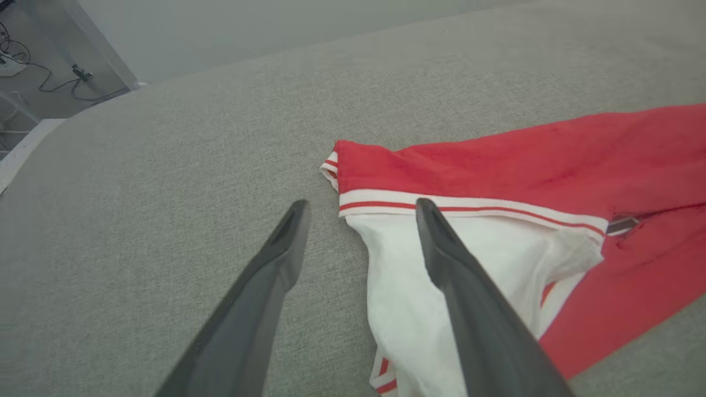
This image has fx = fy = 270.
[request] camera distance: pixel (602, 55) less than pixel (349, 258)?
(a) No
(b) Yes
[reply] a
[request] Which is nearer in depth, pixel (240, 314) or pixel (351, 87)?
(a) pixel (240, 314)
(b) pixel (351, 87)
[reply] a
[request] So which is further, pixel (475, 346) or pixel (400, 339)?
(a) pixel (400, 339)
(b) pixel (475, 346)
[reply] a
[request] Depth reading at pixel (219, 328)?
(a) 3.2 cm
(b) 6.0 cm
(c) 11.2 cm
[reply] b
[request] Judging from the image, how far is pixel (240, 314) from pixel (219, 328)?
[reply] 0.5 cm
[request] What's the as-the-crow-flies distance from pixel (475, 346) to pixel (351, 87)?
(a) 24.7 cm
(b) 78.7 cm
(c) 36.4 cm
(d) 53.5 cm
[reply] a
